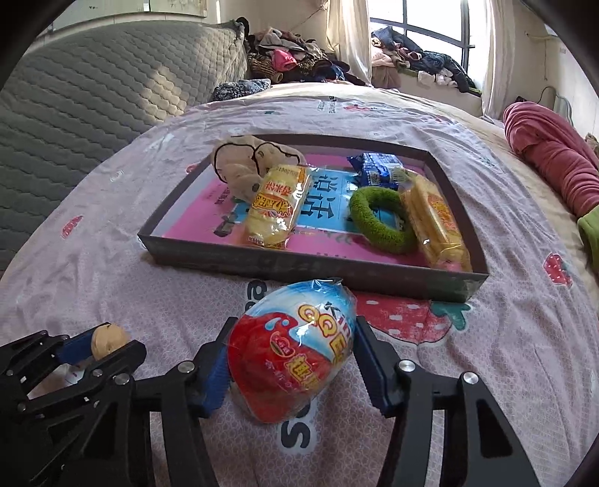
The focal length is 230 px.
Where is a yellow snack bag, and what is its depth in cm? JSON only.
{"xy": [279, 198], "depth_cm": 18.3}
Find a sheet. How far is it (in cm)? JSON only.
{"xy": [113, 278], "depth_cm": 17.9}
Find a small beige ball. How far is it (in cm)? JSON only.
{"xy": [111, 337], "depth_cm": 11.3}
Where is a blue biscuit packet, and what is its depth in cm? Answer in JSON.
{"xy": [377, 169], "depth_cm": 23.3}
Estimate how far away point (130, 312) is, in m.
0.154
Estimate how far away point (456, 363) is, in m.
0.114
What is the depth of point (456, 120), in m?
0.661
